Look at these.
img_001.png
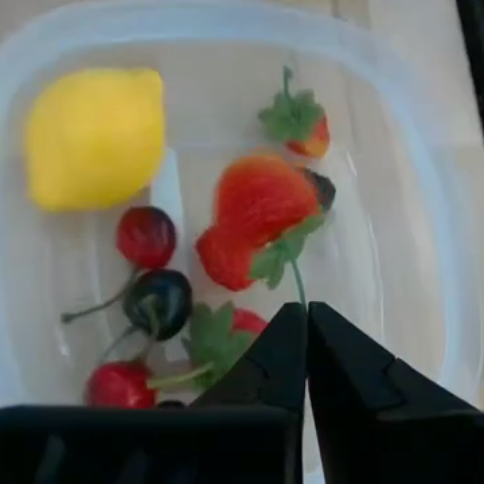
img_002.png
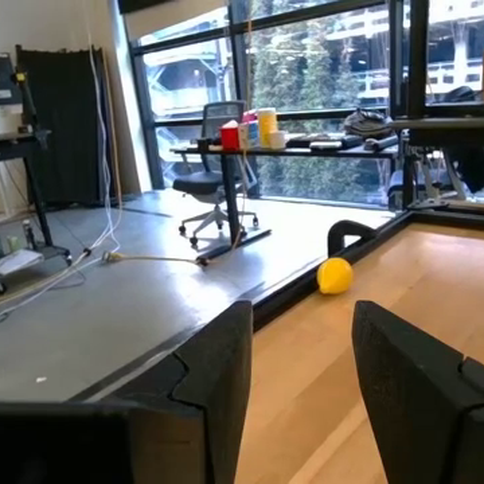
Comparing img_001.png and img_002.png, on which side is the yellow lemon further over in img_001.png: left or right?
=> Left.
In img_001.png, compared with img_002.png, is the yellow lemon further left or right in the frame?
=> Left.
